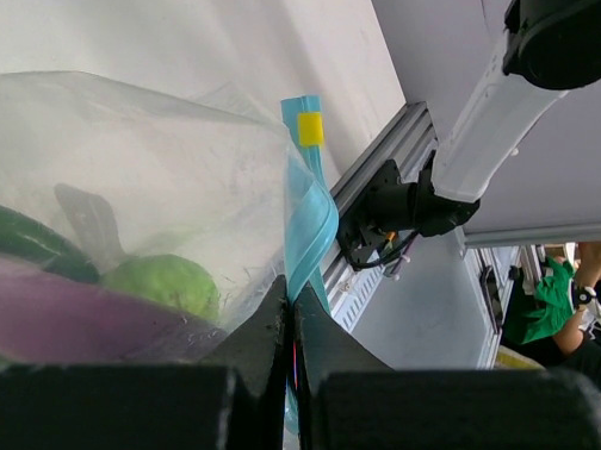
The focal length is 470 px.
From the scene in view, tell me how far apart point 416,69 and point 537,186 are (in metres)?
0.303

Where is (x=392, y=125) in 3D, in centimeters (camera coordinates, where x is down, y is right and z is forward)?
(-16.3, 15.0, 76.0)

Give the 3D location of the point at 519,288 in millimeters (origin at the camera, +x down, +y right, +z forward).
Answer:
(196, 677, 1443)

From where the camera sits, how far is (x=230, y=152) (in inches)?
17.39

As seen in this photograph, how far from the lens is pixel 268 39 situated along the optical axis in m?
0.504

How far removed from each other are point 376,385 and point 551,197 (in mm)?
925

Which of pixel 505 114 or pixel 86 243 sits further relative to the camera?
pixel 505 114

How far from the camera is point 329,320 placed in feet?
0.345

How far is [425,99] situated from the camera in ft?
2.781

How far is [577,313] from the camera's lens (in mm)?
1437

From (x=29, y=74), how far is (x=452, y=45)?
67.2cm

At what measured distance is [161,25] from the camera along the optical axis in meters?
0.391

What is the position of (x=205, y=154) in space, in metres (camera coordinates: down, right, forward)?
(-0.065, -0.087, 0.423)

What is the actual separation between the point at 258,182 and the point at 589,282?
1366 millimetres

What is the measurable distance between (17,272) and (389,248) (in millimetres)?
488

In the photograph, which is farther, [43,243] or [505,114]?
[505,114]

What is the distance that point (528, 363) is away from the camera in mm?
1635

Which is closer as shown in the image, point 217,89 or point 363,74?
point 217,89

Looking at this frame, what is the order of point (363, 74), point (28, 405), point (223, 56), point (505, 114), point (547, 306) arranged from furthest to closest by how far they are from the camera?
1. point (547, 306)
2. point (363, 74)
3. point (223, 56)
4. point (505, 114)
5. point (28, 405)

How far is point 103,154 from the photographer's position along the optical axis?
353 mm

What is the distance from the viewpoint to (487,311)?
3.331 ft

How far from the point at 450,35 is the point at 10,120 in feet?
2.254

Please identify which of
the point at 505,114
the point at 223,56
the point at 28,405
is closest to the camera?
the point at 28,405
